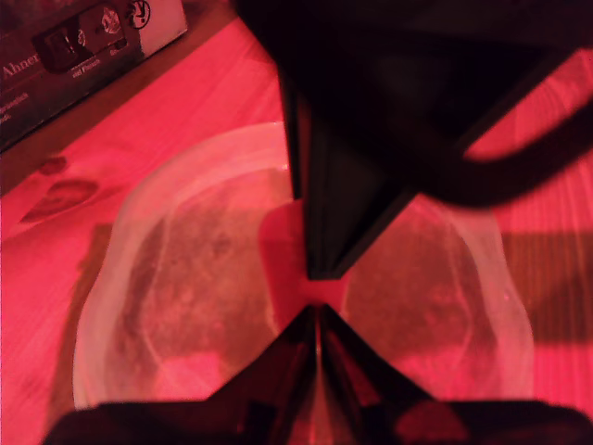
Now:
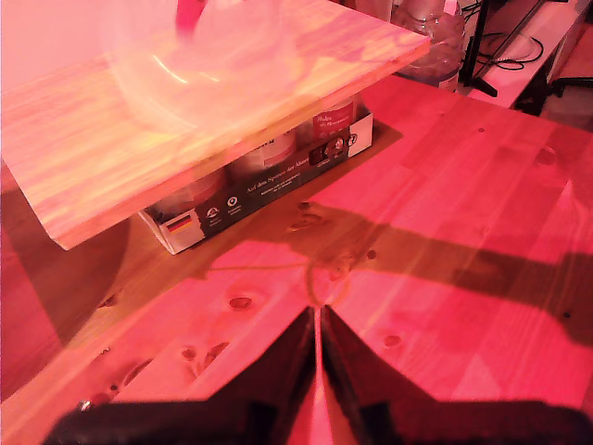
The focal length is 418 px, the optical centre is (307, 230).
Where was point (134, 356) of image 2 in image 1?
out of view
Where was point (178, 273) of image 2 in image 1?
out of view
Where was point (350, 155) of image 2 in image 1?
[148, 50]
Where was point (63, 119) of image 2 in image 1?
out of view
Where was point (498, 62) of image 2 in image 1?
out of view
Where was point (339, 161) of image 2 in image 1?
[127, 64]
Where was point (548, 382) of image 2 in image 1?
out of view
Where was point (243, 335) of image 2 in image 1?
out of view
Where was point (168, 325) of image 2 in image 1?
out of view
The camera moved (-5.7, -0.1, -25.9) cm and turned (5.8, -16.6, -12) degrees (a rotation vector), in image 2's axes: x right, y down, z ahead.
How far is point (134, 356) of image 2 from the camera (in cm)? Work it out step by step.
Same point in image 1: out of view, so can't triangulate
Depth by eye ≈ 40.5 cm
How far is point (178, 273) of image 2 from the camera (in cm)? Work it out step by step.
Same point in image 1: out of view, so can't triangulate
Depth by eye ≈ 47.0 cm
